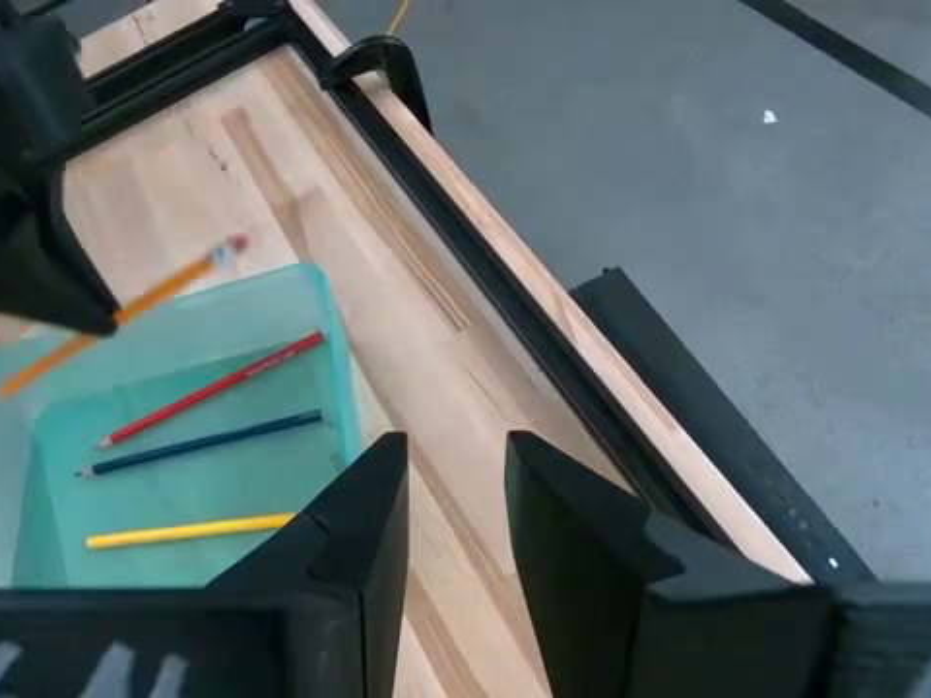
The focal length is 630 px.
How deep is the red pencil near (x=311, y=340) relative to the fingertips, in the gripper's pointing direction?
Around 0.319 m
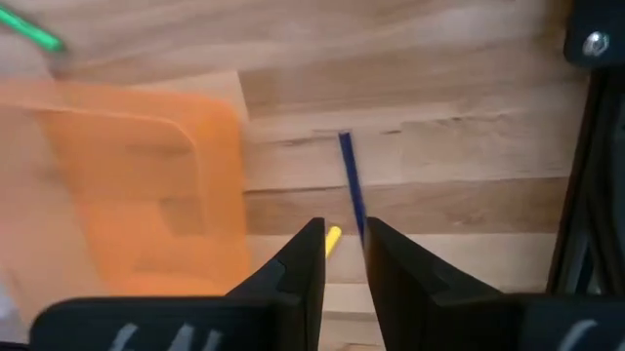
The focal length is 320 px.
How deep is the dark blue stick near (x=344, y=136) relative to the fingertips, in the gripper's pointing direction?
Around 0.114 m
